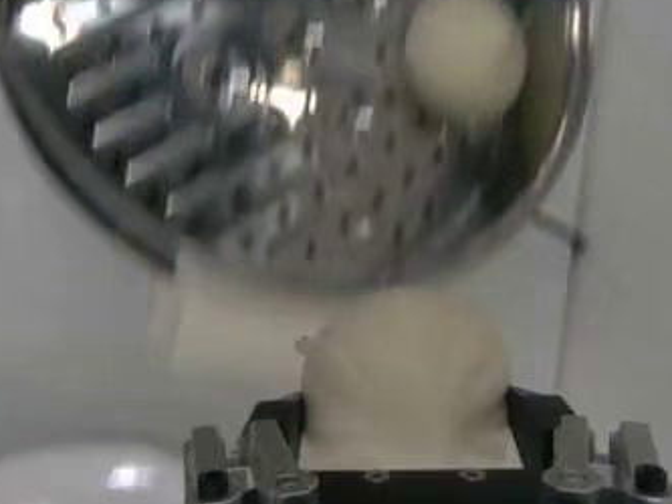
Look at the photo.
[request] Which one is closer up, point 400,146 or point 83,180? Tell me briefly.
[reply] It looks like point 83,180 is nearer.
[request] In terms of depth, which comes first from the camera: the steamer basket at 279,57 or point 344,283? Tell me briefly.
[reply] Point 344,283.
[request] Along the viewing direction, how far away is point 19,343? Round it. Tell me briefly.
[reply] It's about 44 cm away.
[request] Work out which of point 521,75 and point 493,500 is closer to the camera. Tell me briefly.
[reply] Closer: point 493,500
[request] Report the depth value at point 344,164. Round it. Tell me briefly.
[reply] About 37 cm.
